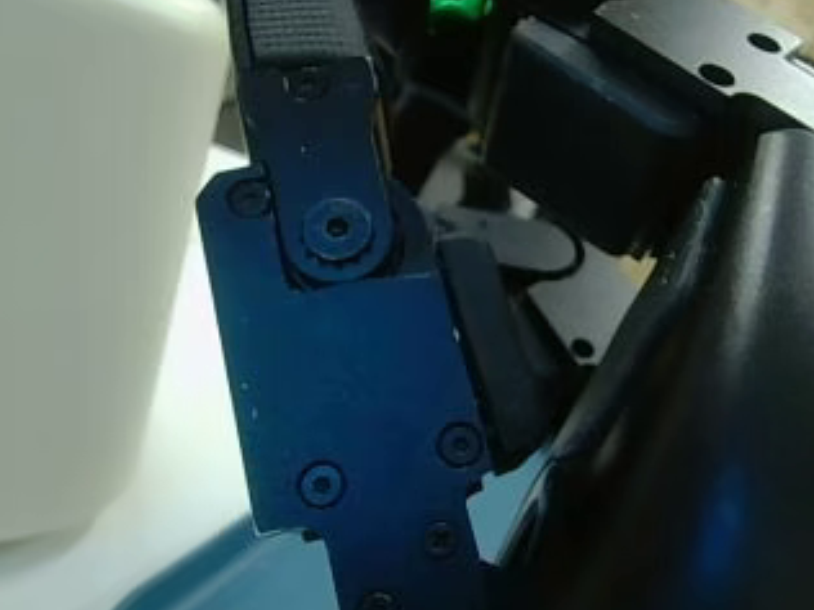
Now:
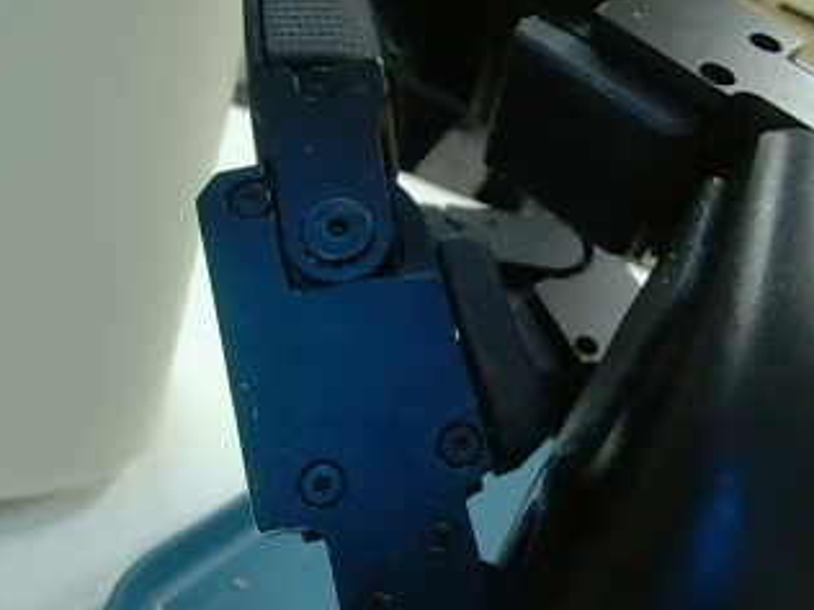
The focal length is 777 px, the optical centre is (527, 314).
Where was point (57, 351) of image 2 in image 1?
[42, 396]
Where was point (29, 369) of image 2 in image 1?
[14, 415]
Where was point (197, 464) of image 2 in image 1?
[176, 501]
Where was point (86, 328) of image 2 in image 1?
[69, 373]
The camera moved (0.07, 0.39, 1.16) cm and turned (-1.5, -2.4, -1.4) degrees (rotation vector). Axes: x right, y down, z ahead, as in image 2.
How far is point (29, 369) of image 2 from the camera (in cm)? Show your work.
Match in image 1: (14, 415)
Lens distortion: small
With the camera's turn undone = (14, 415) rotated by (1.5, 2.4, 1.4) degrees = (59, 380)
Parallax in x = 59 - 29 = 30 px
Pixels from centre = 59 - 527 = -468 px
Depth = (focal length * move right - pixels from centre * move ahead) / parallax = (777 * 0.07 - (-468) * 1.16) / 30 = (54.39 - (-542.88)) / 30 = 597.27 / 30 = 19.9 cm
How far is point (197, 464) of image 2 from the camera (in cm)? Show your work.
Match in image 1: (176, 501)
Lens distortion: small
With the camera's turn undone = (176, 501) rotated by (1.5, 2.4, 1.4) degrees = (212, 468)
Parallax in x = 212 - 197 = 15 px
Pixels from centre = 212 - 527 = -315 px
Depth = (focal length * move right - pixels from centre * move ahead) / parallax = (777 * 0.07 - (-315) * 1.16) / 15 = (54.39 - (-365.4)) / 15 = 419.79 / 15 = 28.0 cm
